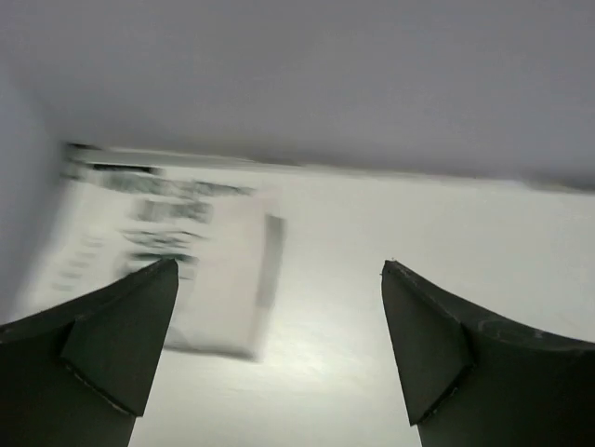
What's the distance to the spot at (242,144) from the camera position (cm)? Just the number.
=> 55.0
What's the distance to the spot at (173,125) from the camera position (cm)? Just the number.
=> 51.5
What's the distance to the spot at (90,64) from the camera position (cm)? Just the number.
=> 42.5
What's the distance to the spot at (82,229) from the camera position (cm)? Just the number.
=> 49.3
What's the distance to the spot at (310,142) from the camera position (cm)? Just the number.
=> 54.1
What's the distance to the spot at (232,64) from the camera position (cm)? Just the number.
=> 42.0
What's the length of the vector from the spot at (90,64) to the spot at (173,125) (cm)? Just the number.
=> 12.3
